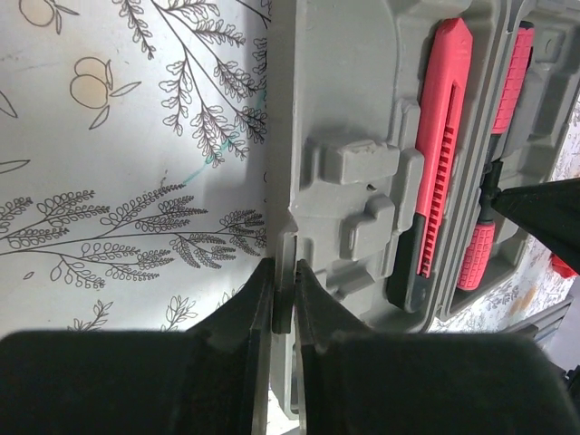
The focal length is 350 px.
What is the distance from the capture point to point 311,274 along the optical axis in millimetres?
123

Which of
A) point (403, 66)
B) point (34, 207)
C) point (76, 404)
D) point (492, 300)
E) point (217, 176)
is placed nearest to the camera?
point (76, 404)

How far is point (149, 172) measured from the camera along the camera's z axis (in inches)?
4.51

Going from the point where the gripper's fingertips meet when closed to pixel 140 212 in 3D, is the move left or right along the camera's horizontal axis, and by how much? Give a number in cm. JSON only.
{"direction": "left", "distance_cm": 4.7}

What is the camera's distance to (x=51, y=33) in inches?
3.45

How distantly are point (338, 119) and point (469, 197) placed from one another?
0.106m

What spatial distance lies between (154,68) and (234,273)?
0.084 metres

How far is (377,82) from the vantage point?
152 mm

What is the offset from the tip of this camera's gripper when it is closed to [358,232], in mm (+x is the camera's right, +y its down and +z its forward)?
(34, -14, 15)

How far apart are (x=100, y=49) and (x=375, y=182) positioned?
4.81 inches

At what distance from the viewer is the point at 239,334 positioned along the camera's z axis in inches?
2.88

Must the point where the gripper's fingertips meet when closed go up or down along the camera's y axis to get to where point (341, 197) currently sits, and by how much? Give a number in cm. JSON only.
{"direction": "up", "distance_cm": 3.0}

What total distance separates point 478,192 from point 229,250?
15.7cm

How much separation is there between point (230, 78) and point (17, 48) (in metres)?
0.058

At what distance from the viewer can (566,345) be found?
68.4 centimetres

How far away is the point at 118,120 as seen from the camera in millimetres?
103

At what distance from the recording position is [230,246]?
0.145 m

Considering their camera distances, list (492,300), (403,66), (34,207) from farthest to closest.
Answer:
(492,300)
(403,66)
(34,207)

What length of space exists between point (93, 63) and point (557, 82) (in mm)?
277

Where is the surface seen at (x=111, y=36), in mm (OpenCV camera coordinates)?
(-49, -51, 95)

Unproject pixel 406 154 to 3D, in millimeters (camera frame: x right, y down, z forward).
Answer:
(56, -33, 171)

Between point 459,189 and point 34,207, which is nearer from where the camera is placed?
point 34,207

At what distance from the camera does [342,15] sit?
0.427 feet

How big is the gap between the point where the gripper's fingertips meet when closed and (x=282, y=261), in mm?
24

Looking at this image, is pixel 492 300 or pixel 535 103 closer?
pixel 535 103

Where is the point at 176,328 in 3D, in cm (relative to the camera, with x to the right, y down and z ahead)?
(-4.8, 4.4, 14.4)

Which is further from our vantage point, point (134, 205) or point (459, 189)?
point (459, 189)
